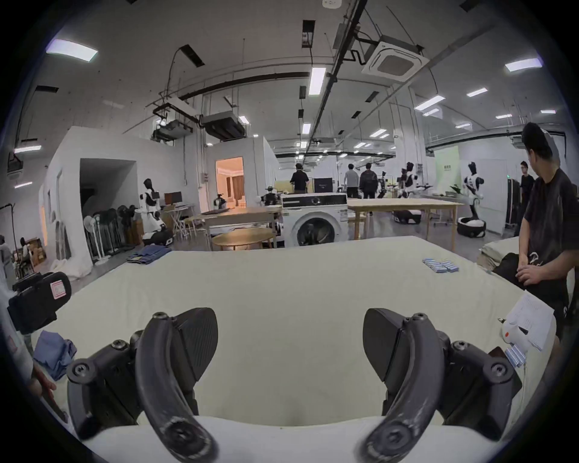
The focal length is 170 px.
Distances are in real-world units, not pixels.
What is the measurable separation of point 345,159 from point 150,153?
8.124 m

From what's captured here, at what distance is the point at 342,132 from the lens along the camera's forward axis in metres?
7.952

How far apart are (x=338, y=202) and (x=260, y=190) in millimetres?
5153

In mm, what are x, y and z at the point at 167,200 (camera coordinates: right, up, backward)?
(-3707, 932, -4317)

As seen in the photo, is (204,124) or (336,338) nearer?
(336,338)

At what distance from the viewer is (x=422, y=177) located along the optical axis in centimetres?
492.4

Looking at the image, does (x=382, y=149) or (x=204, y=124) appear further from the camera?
(x=382, y=149)

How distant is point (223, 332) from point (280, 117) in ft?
31.583

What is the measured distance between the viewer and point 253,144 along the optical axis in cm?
581.1

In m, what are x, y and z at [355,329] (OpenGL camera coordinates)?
(0.159, -0.233, -0.348)

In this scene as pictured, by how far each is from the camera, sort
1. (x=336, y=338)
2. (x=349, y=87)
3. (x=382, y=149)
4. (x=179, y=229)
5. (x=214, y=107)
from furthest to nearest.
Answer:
(x=382, y=149) → (x=214, y=107) → (x=349, y=87) → (x=179, y=229) → (x=336, y=338)

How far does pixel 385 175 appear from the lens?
5.931 m

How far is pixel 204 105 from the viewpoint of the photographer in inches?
185.82

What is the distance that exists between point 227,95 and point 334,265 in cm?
768.2

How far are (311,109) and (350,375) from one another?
31.072 ft

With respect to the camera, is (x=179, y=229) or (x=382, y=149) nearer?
(x=179, y=229)

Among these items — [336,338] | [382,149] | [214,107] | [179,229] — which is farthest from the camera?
[382,149]

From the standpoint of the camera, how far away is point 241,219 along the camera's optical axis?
158.2 centimetres

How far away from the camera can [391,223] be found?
403.8 cm

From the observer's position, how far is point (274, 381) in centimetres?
23.3

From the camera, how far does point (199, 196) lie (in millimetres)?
5511

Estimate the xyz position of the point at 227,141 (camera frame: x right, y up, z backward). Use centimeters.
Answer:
(-237.8, 347.1, -573.5)

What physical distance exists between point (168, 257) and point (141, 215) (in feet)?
14.234
